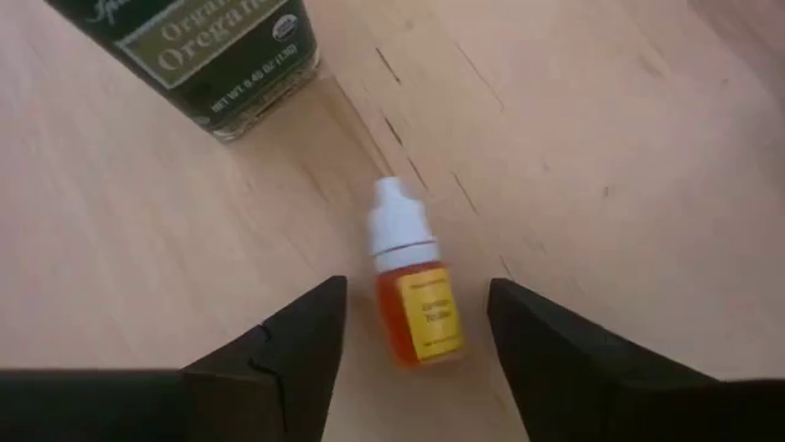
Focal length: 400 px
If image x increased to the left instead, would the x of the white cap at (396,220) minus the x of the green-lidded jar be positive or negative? Negative
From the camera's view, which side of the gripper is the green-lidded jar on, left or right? Left
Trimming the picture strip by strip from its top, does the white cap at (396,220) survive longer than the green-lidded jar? Yes
